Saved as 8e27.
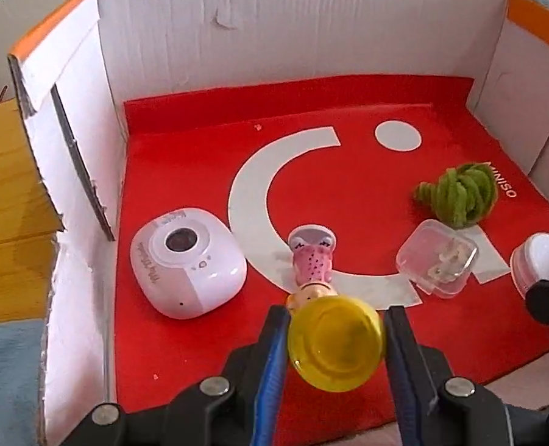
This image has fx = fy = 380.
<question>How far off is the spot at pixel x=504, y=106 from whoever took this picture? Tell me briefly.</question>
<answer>Depth: 23.1cm.</answer>
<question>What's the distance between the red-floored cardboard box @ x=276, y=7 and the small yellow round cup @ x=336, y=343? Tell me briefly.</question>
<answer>It's about 18.8cm.</answer>
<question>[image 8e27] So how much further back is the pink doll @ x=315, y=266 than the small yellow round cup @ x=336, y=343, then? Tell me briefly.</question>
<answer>Approximately 4.4cm.</answer>
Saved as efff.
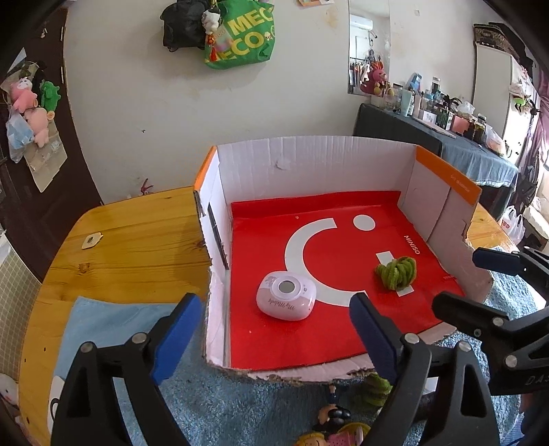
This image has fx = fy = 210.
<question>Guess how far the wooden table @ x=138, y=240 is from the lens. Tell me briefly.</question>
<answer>Approximately 27.7cm.</answer>
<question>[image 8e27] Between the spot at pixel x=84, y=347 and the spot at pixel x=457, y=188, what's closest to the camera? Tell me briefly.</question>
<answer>Looks like the spot at pixel x=84, y=347.</answer>
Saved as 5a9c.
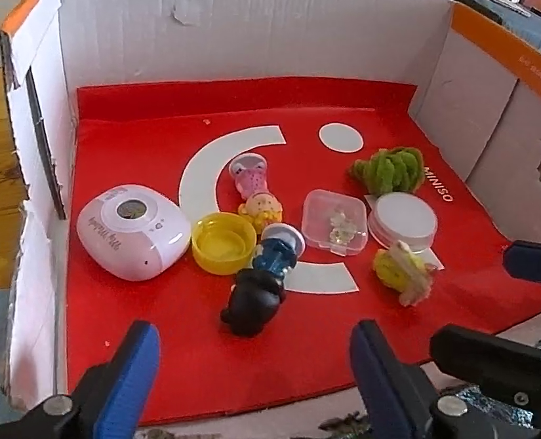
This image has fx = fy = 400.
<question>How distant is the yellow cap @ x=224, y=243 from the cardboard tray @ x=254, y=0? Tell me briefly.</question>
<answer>~15.4cm</answer>
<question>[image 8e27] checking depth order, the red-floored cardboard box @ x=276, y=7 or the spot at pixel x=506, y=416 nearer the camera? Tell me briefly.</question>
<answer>The spot at pixel x=506, y=416 is in front.</answer>
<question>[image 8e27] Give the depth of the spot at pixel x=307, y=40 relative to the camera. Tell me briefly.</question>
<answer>21.6cm from the camera.</answer>
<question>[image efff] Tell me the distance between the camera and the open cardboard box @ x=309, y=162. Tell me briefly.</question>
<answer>It's 24.8cm away.</answer>
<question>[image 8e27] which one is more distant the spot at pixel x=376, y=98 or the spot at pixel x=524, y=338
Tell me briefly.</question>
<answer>Farther: the spot at pixel x=376, y=98</answer>
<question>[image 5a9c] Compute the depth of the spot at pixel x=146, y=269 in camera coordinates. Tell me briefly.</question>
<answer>Around 16.2cm.</answer>
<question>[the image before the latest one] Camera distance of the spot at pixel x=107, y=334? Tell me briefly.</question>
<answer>I'd say 16.0cm.</answer>
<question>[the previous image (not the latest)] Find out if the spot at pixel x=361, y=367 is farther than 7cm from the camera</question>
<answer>yes</answer>
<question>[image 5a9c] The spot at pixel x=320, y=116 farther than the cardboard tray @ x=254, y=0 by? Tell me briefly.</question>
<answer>6.4cm behind.</answer>
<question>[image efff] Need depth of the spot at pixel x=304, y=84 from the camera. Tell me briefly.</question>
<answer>Looks like 93.8cm.</answer>
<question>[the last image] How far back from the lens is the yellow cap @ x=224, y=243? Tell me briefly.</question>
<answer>The camera is 19.0cm from the yellow cap @ x=224, y=243.</answer>
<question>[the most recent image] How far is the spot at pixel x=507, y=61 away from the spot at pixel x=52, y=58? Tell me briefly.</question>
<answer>About 27.3cm, straight-line.</answer>
